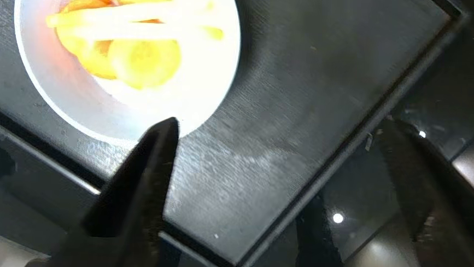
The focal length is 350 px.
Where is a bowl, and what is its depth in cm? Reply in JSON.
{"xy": [112, 111], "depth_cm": 22.9}
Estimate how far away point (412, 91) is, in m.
0.245
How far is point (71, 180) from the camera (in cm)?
27.1
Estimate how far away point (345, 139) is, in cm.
25.2
